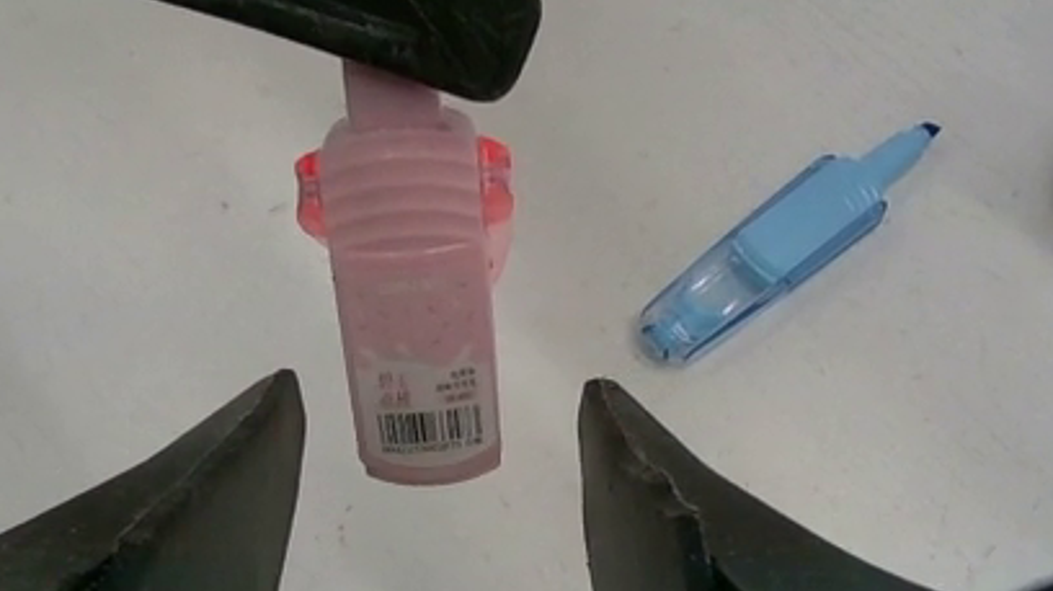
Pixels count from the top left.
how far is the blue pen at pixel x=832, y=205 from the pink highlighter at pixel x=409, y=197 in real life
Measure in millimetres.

216 millimetres.

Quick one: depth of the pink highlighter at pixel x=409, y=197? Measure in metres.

0.118 metres.

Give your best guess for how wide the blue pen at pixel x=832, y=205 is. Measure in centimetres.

2.5 centimetres.

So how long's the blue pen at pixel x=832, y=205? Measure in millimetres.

117 millimetres.

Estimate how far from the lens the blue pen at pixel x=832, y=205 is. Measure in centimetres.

30.1 centimetres.

